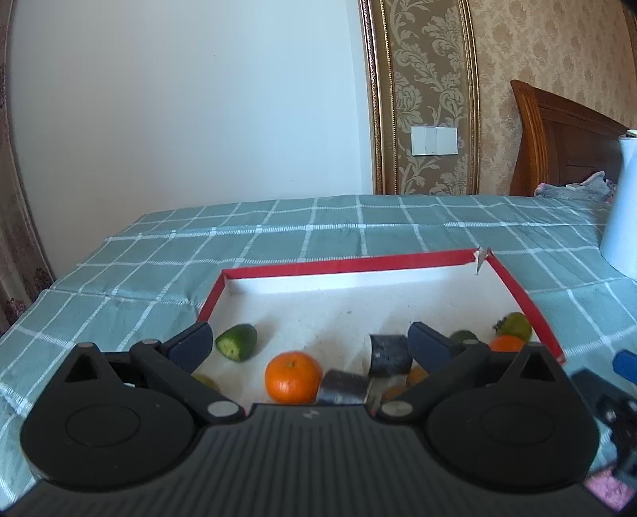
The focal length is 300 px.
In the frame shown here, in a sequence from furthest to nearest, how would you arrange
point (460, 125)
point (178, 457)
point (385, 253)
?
point (460, 125) > point (385, 253) > point (178, 457)

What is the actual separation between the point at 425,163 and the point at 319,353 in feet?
2.522

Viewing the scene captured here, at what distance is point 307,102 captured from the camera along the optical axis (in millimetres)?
787

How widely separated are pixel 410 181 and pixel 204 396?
89.0cm

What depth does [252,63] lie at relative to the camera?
709 mm

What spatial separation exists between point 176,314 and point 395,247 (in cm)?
30.8

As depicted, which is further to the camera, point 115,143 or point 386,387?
point 115,143

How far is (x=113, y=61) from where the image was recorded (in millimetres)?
607

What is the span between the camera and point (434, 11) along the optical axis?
2.060ft

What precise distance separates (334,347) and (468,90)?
930mm

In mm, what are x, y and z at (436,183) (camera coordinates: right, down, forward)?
(402, -216, 870)

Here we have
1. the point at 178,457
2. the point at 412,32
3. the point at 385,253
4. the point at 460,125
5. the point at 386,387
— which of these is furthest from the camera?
the point at 460,125

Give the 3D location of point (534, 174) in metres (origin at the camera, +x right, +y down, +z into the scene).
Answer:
(0.817, -0.279, 0.825)

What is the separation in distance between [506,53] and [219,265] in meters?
1.219

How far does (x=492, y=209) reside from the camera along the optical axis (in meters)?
0.522

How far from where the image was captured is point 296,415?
0.058 m

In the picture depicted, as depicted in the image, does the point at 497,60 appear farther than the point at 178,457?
Yes

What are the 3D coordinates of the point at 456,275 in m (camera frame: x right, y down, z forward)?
(0.176, 0.028, 0.326)

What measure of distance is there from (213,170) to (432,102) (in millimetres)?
687

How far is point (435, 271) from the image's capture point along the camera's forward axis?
0.328 m

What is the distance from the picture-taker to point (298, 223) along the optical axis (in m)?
0.534

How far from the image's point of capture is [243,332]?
24.7 cm

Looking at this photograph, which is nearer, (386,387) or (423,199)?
(386,387)
